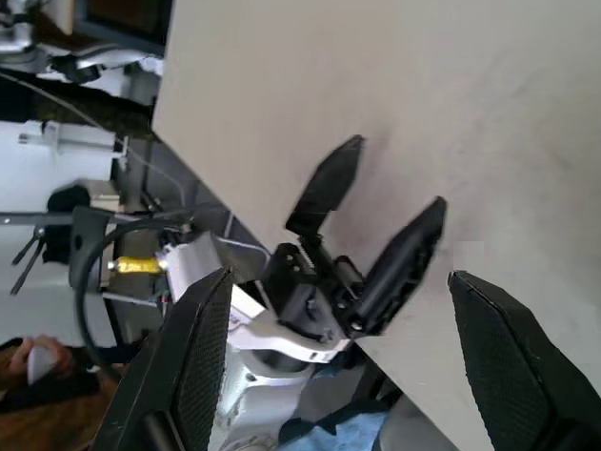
Comparing the spot at x=199, y=345 with the spot at x=494, y=168, the object at greater depth is the spot at x=494, y=168.
Of the pair the spot at x=503, y=185 and the spot at x=336, y=13, the one farther out is the spot at x=336, y=13.
A string stretched from the spot at x=348, y=311 to the spot at x=494, y=168 would measure 10.6 cm.
The distance separating the spot at x=503, y=185 and the spot at x=498, y=101 is roughly 4.3 cm.
In camera coordinates, the spot at x=498, y=101 has a depth of 19.2 cm.
